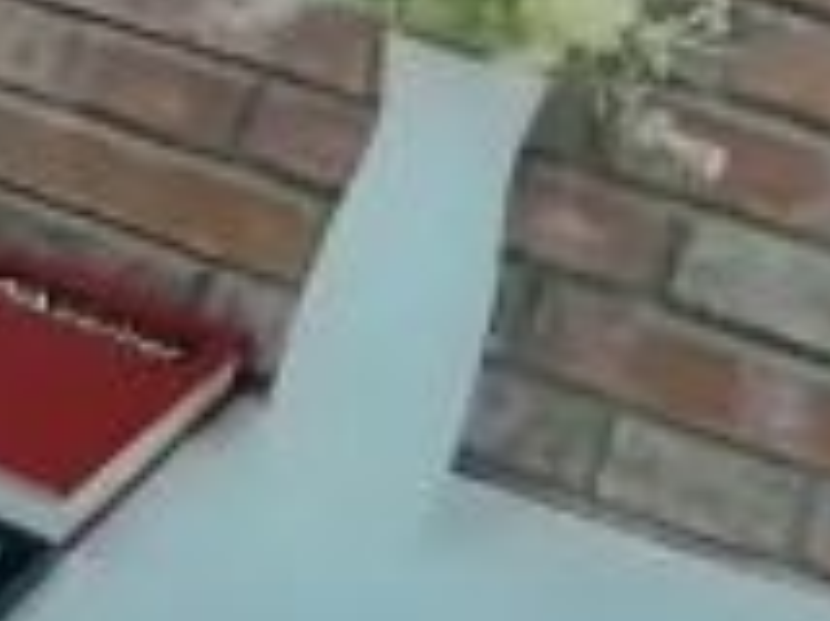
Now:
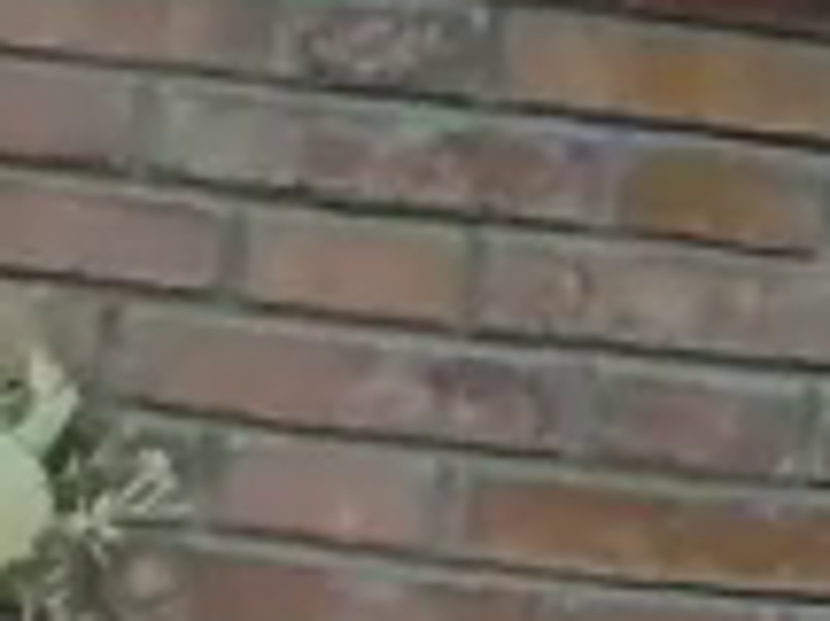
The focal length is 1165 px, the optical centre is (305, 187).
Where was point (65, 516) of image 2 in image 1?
[644, 22]
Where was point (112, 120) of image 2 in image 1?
out of view
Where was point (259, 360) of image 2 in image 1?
out of view
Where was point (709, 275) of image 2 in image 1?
out of view
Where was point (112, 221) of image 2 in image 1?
out of view
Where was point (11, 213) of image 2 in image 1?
out of view
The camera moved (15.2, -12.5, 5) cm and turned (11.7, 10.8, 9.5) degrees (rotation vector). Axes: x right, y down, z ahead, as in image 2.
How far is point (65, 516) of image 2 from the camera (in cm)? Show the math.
Match in image 1: (644, 22)
Lens distortion: too large to triangulate
Estimated depth: about 49.8 cm
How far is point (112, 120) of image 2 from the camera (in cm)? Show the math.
Match in image 1: out of view, so can't triangulate
Estimated depth: about 60.0 cm
